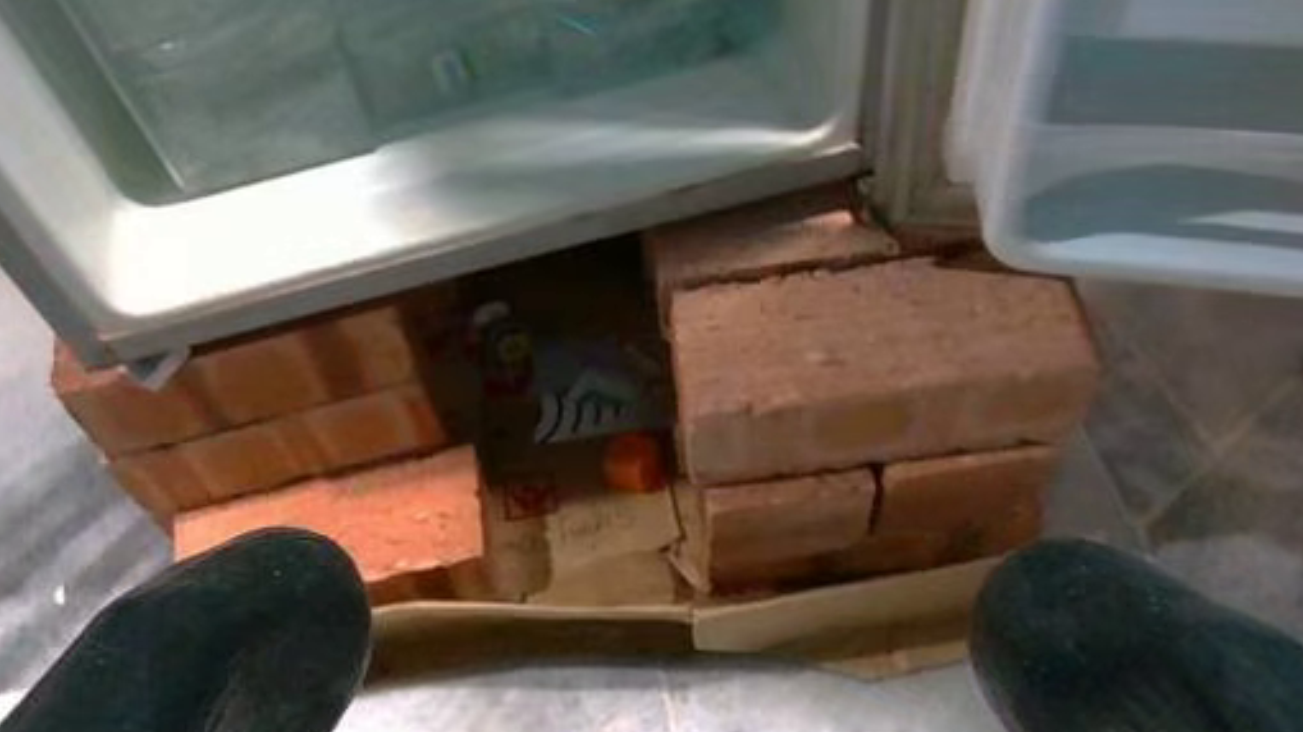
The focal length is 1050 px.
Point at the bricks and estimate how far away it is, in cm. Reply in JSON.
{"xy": [876, 372], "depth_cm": 53.1}
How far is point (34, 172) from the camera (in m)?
0.498
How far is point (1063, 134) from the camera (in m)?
0.388
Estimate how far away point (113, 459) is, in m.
0.657
